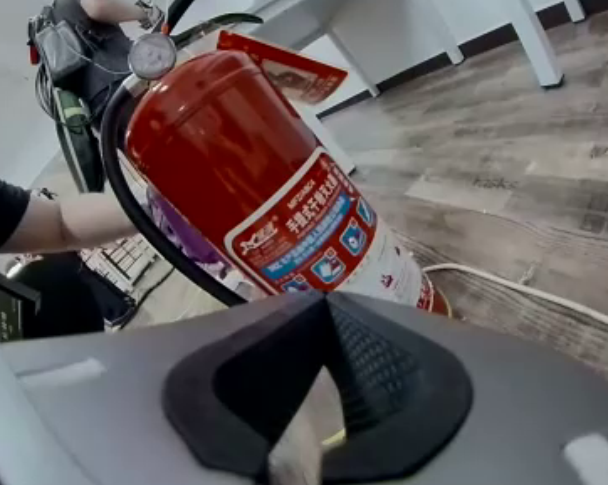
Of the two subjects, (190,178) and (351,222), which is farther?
(351,222)

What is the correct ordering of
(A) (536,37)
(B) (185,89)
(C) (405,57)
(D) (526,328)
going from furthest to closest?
(C) (405,57), (A) (536,37), (D) (526,328), (B) (185,89)

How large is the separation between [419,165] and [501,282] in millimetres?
437

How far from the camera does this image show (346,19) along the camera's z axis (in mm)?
1281

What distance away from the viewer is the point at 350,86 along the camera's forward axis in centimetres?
200.9

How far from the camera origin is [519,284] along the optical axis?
26.6 cm

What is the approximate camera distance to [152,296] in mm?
1963

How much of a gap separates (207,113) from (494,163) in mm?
531

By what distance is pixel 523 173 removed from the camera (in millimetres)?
348

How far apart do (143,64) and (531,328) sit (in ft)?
1.429

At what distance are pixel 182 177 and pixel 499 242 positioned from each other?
1.326 feet

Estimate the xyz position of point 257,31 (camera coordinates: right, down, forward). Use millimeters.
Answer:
(-193, -758, 724)

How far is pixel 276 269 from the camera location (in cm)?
17.4

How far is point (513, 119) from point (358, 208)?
570mm

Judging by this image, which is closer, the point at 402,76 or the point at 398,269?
the point at 398,269

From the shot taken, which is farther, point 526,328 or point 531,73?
point 531,73

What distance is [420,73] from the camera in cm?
124.7

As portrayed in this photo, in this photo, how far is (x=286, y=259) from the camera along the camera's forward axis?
17.1cm

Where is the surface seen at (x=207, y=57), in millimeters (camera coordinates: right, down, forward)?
(-66, -113, 131)

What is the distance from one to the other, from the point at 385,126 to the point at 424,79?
502 mm

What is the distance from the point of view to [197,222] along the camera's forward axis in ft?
0.555

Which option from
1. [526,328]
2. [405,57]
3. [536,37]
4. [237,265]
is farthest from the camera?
[405,57]

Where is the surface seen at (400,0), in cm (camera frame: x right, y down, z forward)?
(50.0, -123.9, 88.3)
